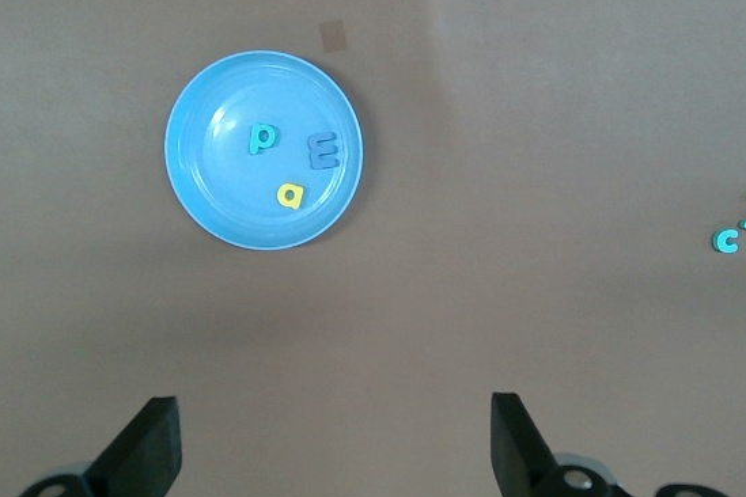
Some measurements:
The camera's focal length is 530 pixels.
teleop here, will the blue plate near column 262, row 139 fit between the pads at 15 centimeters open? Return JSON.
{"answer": false}
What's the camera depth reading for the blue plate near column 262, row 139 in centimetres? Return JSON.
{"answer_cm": 54.0}
